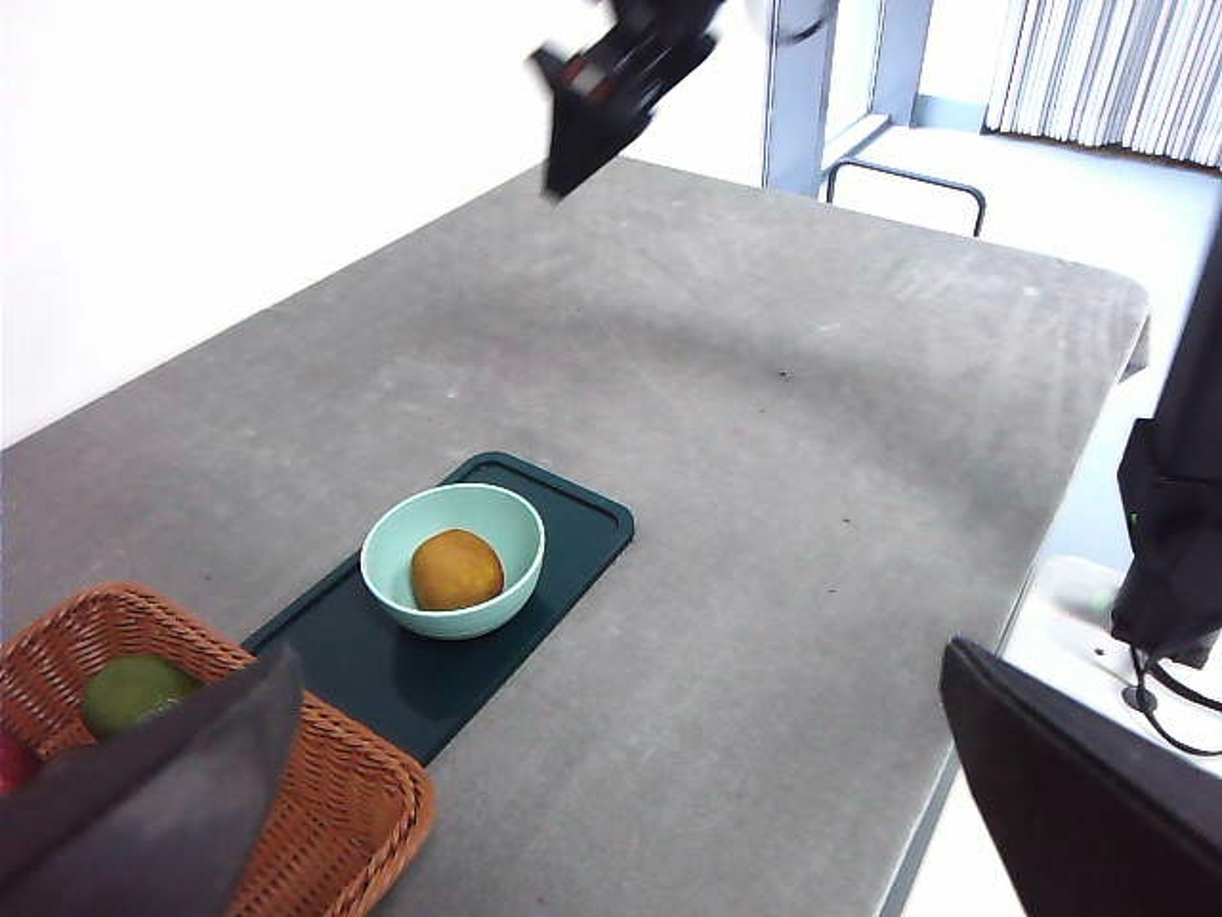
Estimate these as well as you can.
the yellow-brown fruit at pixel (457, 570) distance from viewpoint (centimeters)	56.8
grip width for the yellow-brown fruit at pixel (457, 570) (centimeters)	6.0
